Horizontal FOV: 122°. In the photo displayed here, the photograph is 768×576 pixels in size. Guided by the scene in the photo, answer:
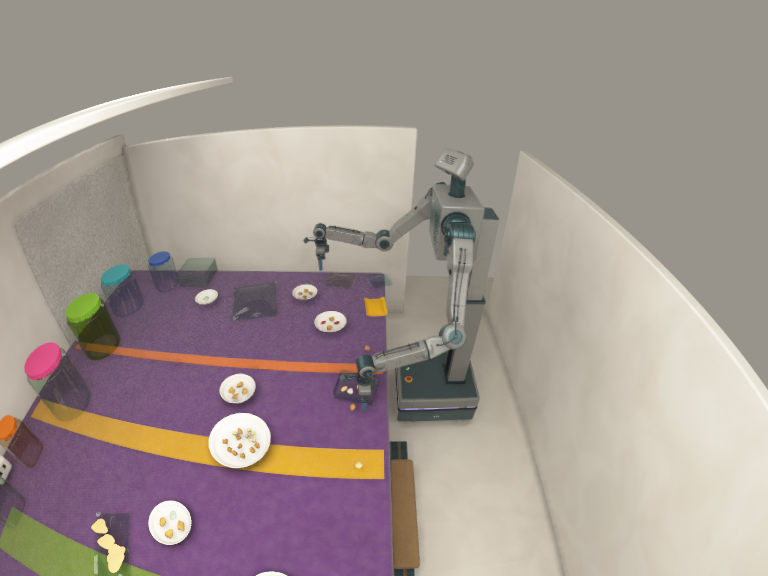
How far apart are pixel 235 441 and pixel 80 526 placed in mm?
808

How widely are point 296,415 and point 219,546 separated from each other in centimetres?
64.5

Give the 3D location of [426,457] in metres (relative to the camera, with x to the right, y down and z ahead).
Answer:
(0.263, 1.047, 2.060)

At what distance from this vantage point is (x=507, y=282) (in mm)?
2741

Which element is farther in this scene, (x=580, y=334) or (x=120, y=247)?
(x=120, y=247)

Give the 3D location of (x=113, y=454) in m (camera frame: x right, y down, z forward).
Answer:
(-1.168, 0.719, 1.140)

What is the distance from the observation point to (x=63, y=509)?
863 mm

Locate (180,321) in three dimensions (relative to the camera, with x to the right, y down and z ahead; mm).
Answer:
(-1185, 195, 1875)

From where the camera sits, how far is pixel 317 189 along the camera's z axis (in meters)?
2.522

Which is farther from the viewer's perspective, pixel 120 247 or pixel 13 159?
pixel 120 247

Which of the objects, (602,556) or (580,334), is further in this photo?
(580,334)

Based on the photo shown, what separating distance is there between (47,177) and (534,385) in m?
3.397

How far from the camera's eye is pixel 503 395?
2.466 metres

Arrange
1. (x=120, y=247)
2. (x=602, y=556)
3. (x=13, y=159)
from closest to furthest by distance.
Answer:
(x=13, y=159)
(x=602, y=556)
(x=120, y=247)

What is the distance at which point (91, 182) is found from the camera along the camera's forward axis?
6.223 ft

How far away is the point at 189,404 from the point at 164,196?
6.138ft

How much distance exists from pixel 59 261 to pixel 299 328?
1.683m

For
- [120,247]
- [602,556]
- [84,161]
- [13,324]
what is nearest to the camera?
[602,556]

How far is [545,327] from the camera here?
6.758ft

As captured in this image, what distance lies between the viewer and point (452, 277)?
1402 millimetres

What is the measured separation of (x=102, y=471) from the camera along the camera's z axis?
1.061 meters

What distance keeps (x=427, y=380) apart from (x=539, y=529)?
1186 mm

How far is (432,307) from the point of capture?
3293 mm
